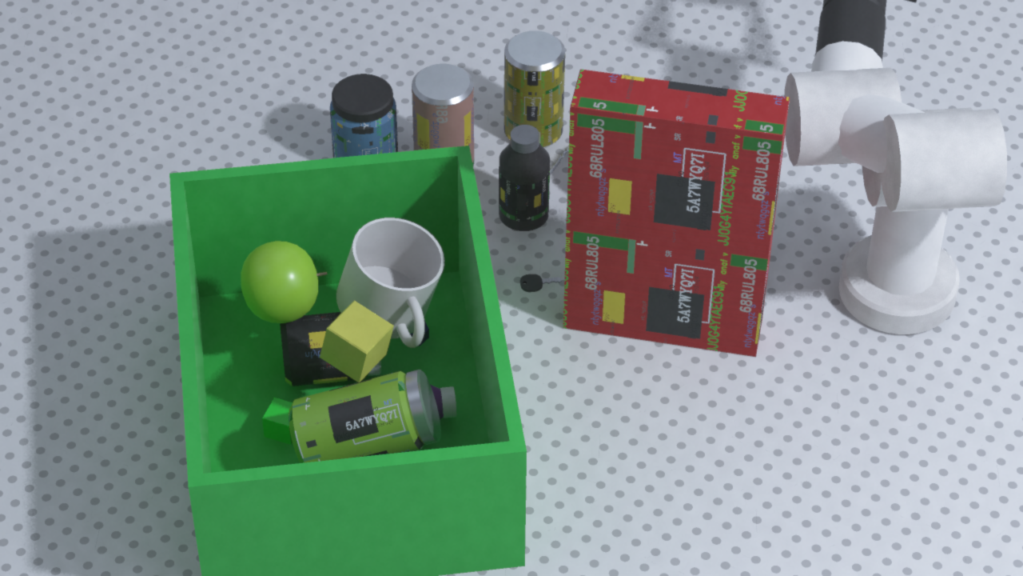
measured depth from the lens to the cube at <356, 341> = 2.22m
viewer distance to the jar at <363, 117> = 2.51m
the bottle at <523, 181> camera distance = 2.47m
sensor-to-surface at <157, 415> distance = 2.35m
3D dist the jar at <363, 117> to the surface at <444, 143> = 0.09m
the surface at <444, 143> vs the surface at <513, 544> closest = The surface at <513, 544>
